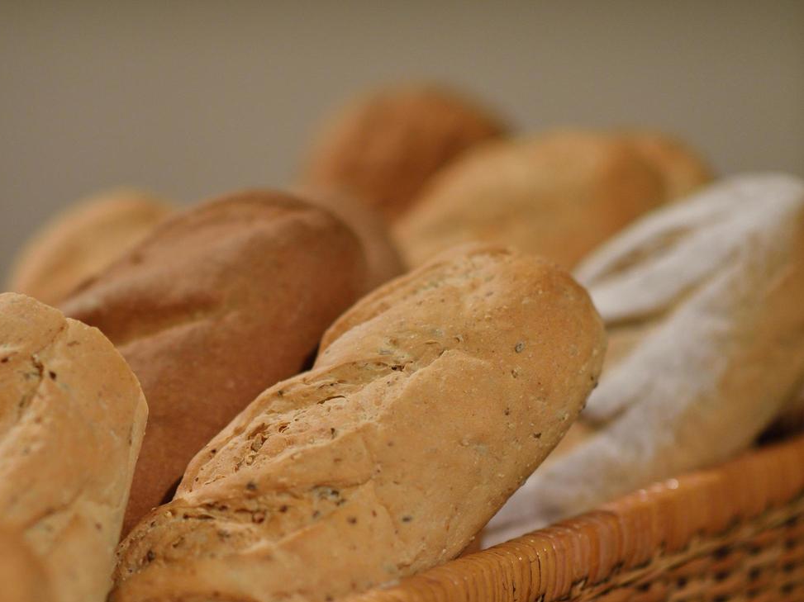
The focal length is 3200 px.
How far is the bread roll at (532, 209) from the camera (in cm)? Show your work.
Edges: (424, 190), (701, 188)
Physical size ≈ 8.6 cm
Size in the image = √((701 − 424)² + (190 − 188)²) = 277 px
Distance from the camera = focal length × physical size ÷ size in the image = 3200 × 8.6 ÷ 277 = 99.4 cm
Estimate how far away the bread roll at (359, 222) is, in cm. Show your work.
Edges: (300, 185), (375, 289)
Physical size ≈ 3.4 cm
Size in the image = √((375 − 300)² + (289 − 185)²) = 128 px
Distance from the camera = focal length × physical size ÷ size in the image = 3200 × 3.4 ÷ 128 = 85.0 cm
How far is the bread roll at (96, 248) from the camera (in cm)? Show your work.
Edges: (14, 292), (146, 194)
Physical size ≈ 5.1 cm
Size in the image = √((146 − 14)² + (292 − 194)²) = 164 px
Distance from the camera = focal length × physical size ÷ size in the image = 3200 × 5.1 ÷ 164 = 99.5 cm
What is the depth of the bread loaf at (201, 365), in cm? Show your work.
Edges: (126, 514), (369, 277)
Physical size ≈ 8.2 cm
Size in the image = √((369 − 126)² + (514 − 277)²) = 339 px
Distance from the camera = focal length × physical size ÷ size in the image = 3200 × 8.2 ÷ 339 = 77.4 cm
